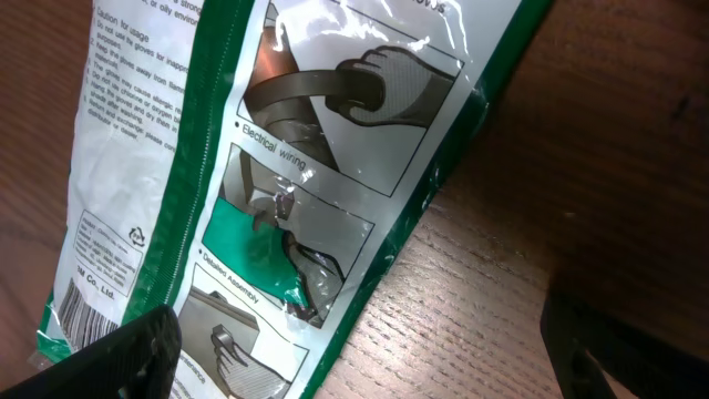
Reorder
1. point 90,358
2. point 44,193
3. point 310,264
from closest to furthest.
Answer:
1. point 90,358
2. point 310,264
3. point 44,193

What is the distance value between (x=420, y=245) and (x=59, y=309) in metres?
0.18

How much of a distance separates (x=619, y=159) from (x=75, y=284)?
0.21m

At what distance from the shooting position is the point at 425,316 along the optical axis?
0.11 m

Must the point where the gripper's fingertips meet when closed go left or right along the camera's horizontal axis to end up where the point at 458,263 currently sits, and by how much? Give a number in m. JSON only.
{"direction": "right", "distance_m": 0.031}

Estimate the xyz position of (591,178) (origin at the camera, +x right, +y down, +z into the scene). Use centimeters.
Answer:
(5.8, -0.5, 8.7)

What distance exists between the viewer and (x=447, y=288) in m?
0.11

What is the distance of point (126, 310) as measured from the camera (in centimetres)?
14.7

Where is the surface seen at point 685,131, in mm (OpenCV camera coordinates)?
(73, -15, 78)

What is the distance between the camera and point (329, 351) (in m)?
0.12

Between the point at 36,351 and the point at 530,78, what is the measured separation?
0.29m

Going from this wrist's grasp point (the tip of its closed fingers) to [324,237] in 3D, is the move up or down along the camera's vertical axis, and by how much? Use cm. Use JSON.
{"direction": "up", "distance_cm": 2.3}

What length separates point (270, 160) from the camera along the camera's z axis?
10.5 centimetres

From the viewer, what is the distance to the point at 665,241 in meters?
0.08

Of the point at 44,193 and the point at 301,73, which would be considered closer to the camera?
the point at 301,73

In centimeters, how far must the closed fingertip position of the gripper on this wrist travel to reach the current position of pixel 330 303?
1.6

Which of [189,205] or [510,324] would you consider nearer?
[510,324]

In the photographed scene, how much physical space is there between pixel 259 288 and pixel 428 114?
2.97 inches

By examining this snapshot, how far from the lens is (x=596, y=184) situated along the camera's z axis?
87 mm

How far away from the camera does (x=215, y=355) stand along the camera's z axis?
0.13 meters

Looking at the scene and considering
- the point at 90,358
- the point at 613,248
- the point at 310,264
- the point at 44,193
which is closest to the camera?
the point at 90,358

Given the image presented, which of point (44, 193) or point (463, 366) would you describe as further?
point (44, 193)

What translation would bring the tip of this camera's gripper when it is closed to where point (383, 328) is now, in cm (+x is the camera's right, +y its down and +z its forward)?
(1.1, 0.8, 2.3)

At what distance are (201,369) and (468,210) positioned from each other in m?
0.11

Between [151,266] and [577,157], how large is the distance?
0.480 ft

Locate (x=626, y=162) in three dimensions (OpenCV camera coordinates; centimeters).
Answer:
(6.5, -0.8, 8.3)

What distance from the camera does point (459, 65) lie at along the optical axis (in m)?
0.08
